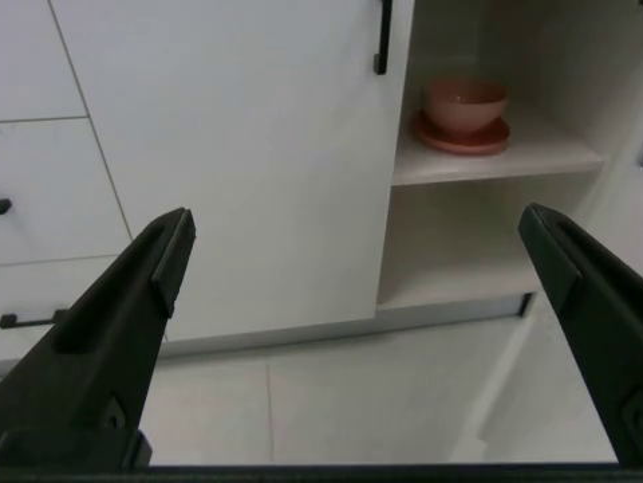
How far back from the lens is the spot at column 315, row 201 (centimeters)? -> 64.2
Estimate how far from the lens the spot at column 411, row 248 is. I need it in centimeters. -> 93.0
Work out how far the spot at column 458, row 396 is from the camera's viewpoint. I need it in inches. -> 31.9
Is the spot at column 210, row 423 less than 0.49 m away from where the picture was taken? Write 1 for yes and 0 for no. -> 0
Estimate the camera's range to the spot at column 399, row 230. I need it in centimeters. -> 96.9
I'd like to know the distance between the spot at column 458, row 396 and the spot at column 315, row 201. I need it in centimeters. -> 47.0
